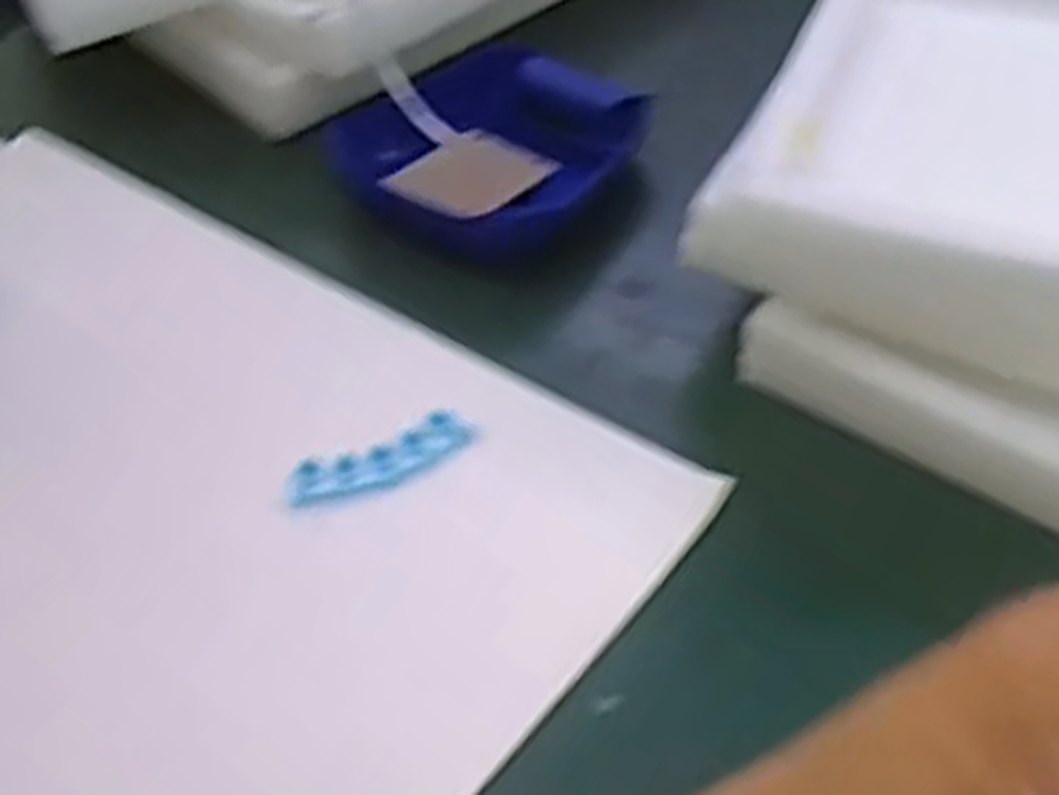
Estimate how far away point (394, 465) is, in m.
0.68
